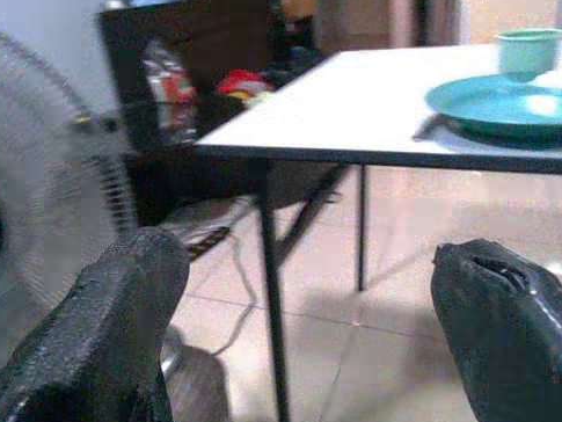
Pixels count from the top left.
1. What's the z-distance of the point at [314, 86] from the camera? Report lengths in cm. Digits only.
83.1
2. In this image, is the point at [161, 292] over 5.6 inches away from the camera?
No
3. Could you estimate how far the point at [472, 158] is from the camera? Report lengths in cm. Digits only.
50.0
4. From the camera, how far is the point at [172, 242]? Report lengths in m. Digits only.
0.095
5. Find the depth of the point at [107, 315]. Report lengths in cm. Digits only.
6.5
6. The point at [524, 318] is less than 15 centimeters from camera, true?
Yes
